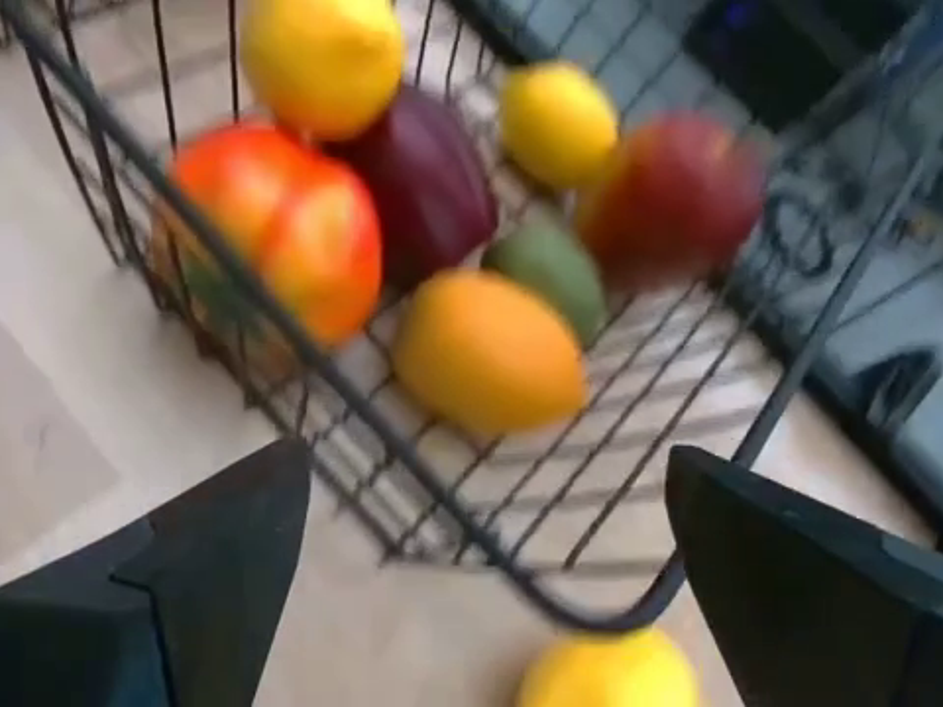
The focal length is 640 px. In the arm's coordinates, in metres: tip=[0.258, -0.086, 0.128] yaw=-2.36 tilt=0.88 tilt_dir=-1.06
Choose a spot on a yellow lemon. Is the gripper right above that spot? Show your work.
Yellow lemon: at (625, 670)
Spot straight below the gripper: (345, 583)
Gap right in the image ≈ 0.086 m
Gap up in the image ≈ -0.028 m
Image right, in the arm's axes = (cos(yaw), sin(yaw)) = (cos(-2.36), sin(-2.36)) = (-0.710, -0.704)
Image up, in the arm's axes = (-sin(yaw), cos(yaw)) = (0.704, -0.710)
Move = gap right · image right + gap up · image up = 0.086 · (-0.710, -0.704) + (-0.028) · (0.704, -0.710) = (-0.081, -0.041) m
Goal = tip + move = (0.258, -0.086) + (-0.081, -0.041) = (0.177, -0.127) m
Length of the move = √((-0.081)² + (-0.041)²) = 0.091 m
Lined up (within 0.02 m)? 0.091 ≥ 0.02, so no
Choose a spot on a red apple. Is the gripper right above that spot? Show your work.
Red apple: at (670, 205)
Spot straight below the gripper: (345, 583)
Gap right in the image ≈ 0.119 m
Gap up in the image ≈ 0.151 m
Image right, in the arm's axes = (cos(yaw), sin(yaw)) = (cos(-2.36), sin(-2.36)) = (-0.710, -0.704)
Image up, in the arm's axes = (-sin(yaw), cos(yaw)) = (0.704, -0.710)
Move = gap right · image right + gap up · image up = 0.119 · (-0.710, -0.704) + 0.151 · (0.704, -0.710) = (0.022, -0.191) m
Goal = tip + move = (0.258, -0.086) + (0.022, -0.191) = (0.280, -0.277) m
Length of the move = √(0.022² + (-0.191)²) = 0.192 m
Lined up (within 0.02 m)? 0.192 ≥ 0.02, so no
